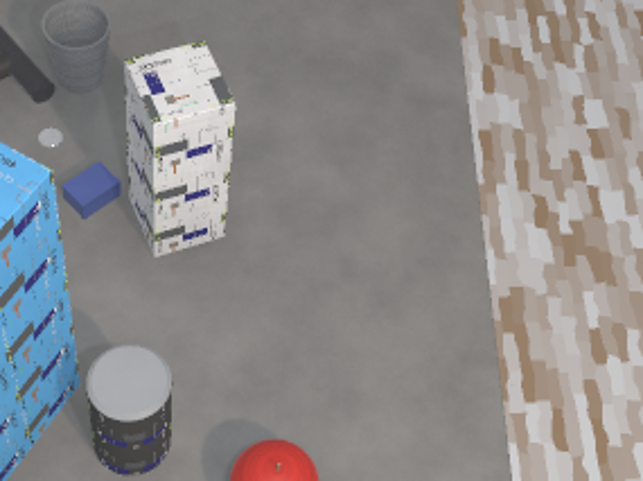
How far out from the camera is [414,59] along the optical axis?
1275mm

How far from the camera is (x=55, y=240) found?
812 mm

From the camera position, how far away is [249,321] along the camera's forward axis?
1073mm

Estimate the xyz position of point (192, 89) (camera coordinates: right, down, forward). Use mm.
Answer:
(-107, -125, 953)

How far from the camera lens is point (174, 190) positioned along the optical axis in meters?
1.018

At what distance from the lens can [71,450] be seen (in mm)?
985

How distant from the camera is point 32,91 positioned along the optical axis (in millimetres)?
1163

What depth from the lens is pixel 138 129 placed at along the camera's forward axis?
3.247 ft

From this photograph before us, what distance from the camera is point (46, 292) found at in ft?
2.766

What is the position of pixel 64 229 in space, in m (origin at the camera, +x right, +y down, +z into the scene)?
(-0.247, -0.011, 1.103)

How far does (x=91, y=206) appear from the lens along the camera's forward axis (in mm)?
1105
